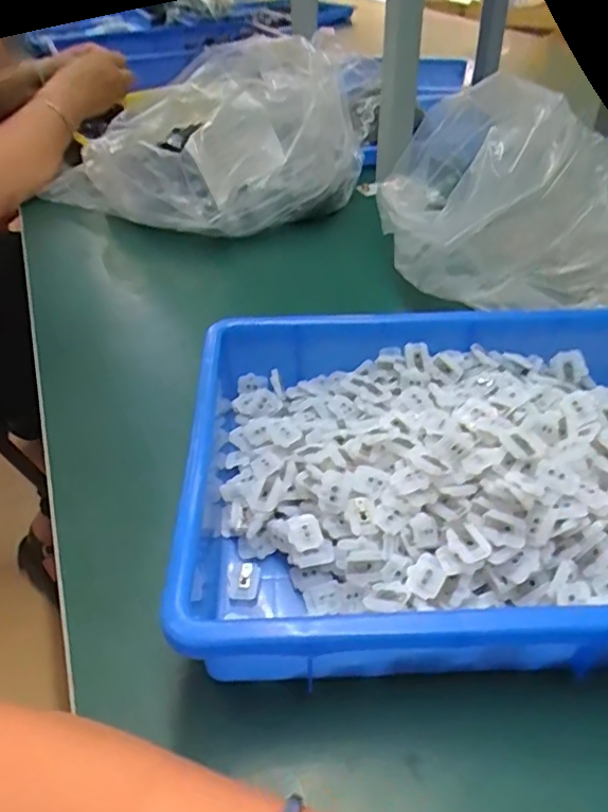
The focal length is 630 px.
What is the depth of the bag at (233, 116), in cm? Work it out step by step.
Edge pixels: (40, 195), (347, 109)
Physical size ~ 36.9 cm
Size in pixels = sqrt((347 - 40)**2 + (195 - 109)**2) = 319 px
Distance = focal length * physical size / size in pixels = 630 * 36.9 / 319 = 72.9 cm
